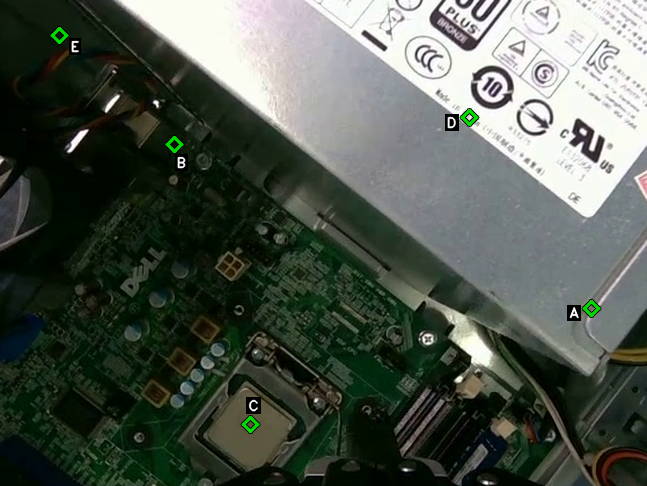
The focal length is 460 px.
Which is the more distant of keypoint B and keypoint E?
keypoint B
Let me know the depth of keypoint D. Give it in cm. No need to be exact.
7 centimeters
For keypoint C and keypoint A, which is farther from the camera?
keypoint C
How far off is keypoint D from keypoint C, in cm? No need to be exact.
18 centimeters
